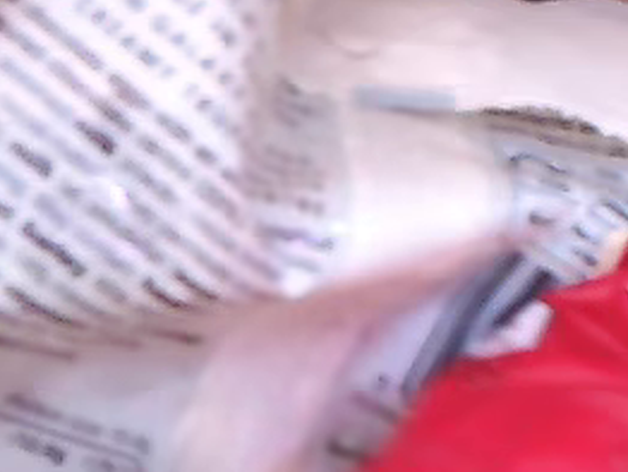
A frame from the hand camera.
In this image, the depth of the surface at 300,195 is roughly 11.8 cm.
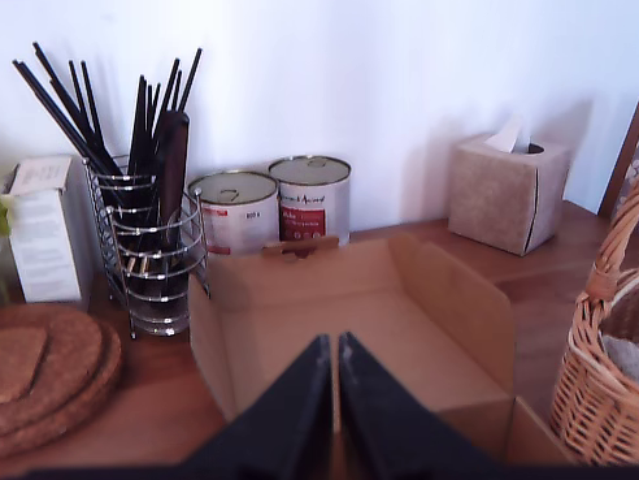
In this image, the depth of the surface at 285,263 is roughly 59.4 cm.
